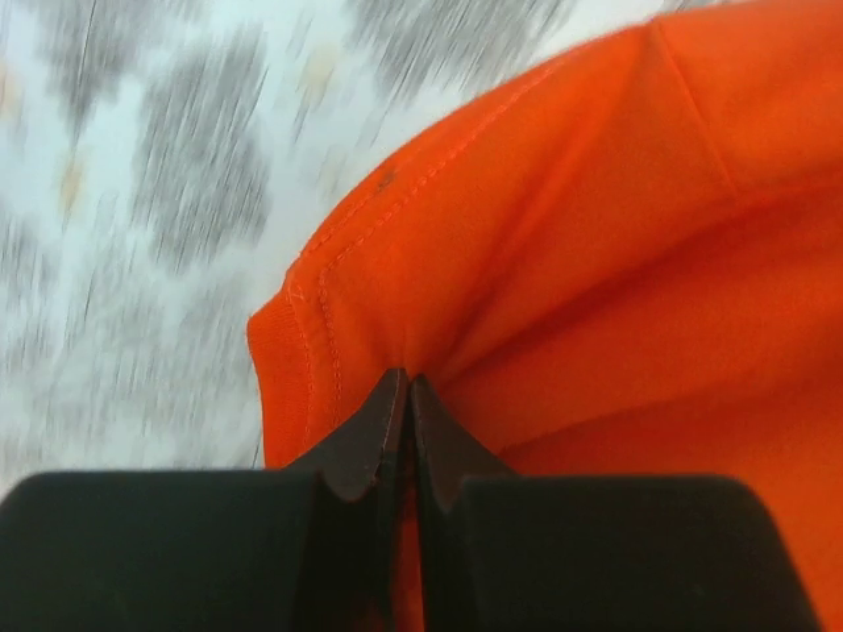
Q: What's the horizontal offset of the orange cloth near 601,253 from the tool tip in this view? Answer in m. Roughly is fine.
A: For the orange cloth near 601,253: 0.05 metres to the right.
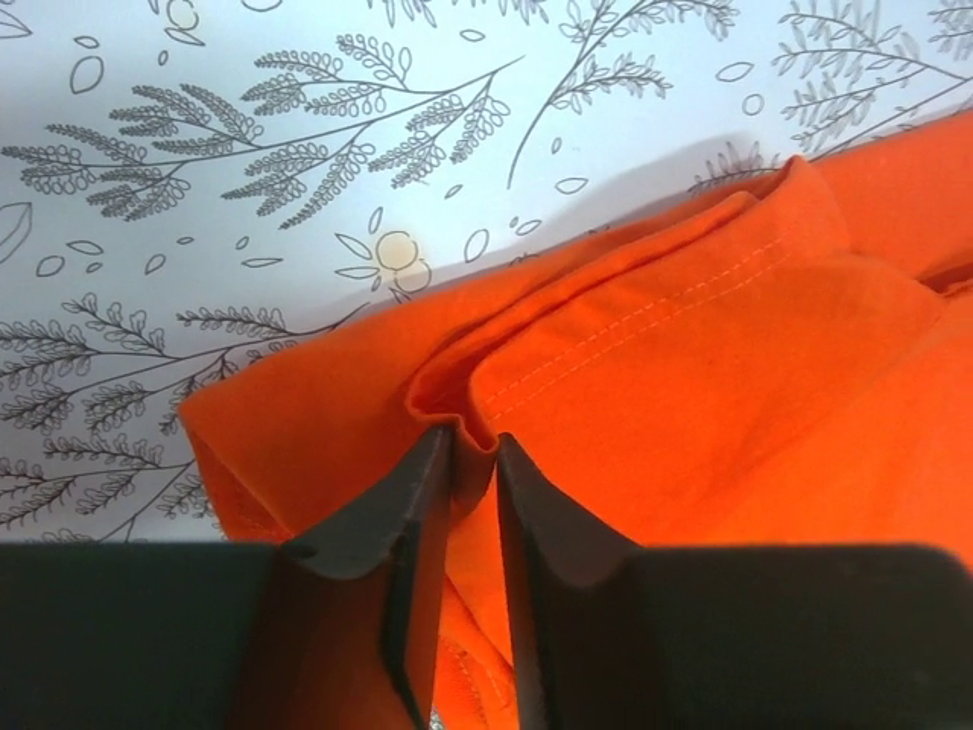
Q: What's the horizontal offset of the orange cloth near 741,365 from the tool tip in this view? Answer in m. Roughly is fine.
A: For the orange cloth near 741,365: 0.08 metres to the right.
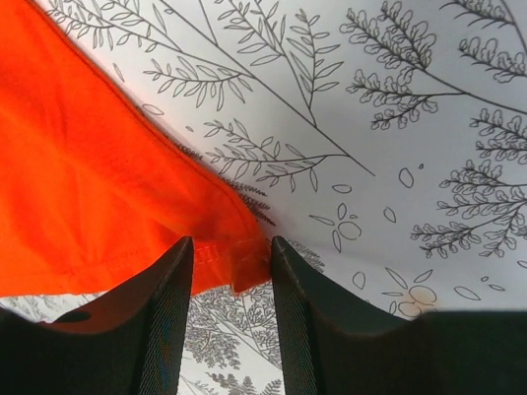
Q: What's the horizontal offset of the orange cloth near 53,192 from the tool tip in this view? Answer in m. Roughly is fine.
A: For the orange cloth near 53,192: 0.09 metres to the left.
